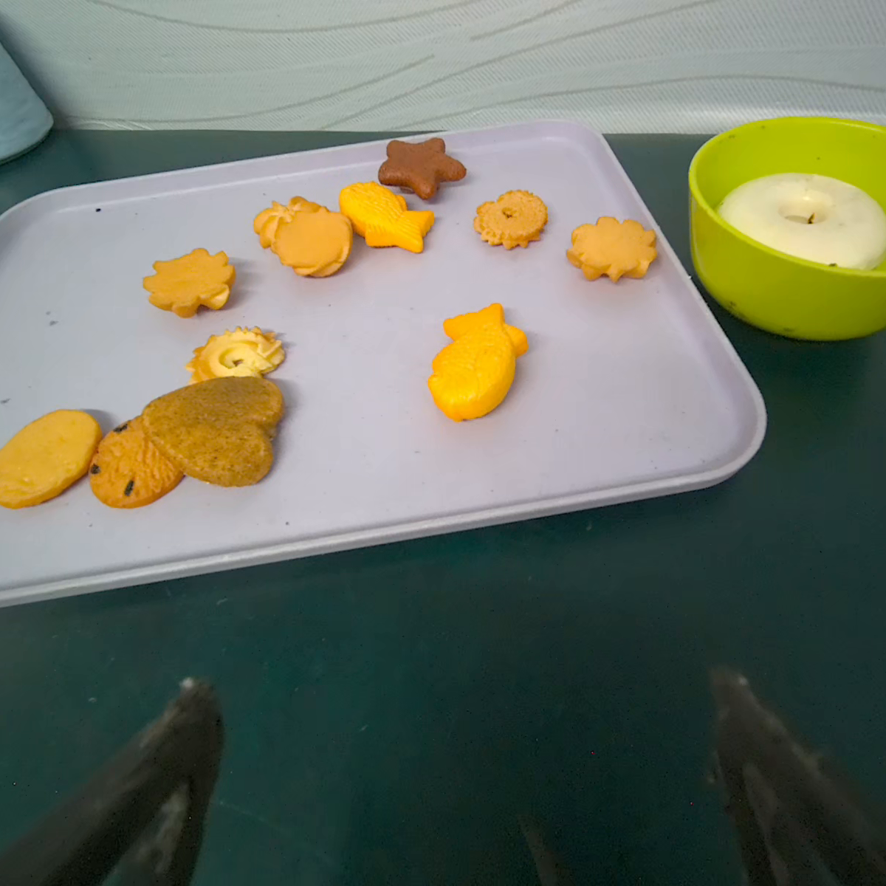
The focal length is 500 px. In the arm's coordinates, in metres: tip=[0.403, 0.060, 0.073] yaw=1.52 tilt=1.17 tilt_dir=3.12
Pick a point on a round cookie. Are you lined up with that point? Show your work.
Round cookie: at (133, 475)
Where the gripper would land if lowered vertically: (478, 770)
Gap right in the image ≈ -0.137 m
Gap up in the image ≈ 0.091 m
Image right, in the arm's axes = (cos(yaw), sin(yaw)) = (cos(1.52), sin(1.52)) = (0.051, 0.999)
Image up, in the arm's axes = (-sin(yaw), cos(yaw)) = (-0.999, 0.051)
Move = gap right × image right + gap up × image up = -0.137 × (0.051, 0.999) + 0.091 × (-0.999, 0.051) = (-0.098, -0.132) m
Target = tip + move = (0.403, 0.060) + (-0.098, -0.132) = (0.305, -0.072) m
Length of the move = √((-0.098)² + (-0.132)²) = 0.164 m
Lined up (within 0.02 m)? 0.164 ≥ 0.02, so no
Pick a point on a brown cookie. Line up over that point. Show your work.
Brown cookie: at (419, 167)
Where the gripper would land if lowered vertically: (478, 770)
Gap right in the image ≈ -0.035 m
Gap up in the image ≈ 0.294 m
Image right, in the arm's axes = (cos(yaw), sin(yaw)) = (cos(1.52), sin(1.52)) = (0.051, 0.999)
Image up, in the arm's axes = (-sin(yaw), cos(yaw)) = (-0.999, 0.051)
Move = gap right × image right + gap up × image up = -0.035 × (0.051, 0.999) + 0.294 × (-0.999, 0.051) = (-0.295, -0.020) m
Target = tip + move = (0.403, 0.060) + (-0.295, -0.020) = (0.108, 0.040) m
Length of the move = √((-0.295)² + (-0.020)²) = 0.296 m
Lined up to begin with (within 0.02 m)? 0.296 ≥ 0.02, so no
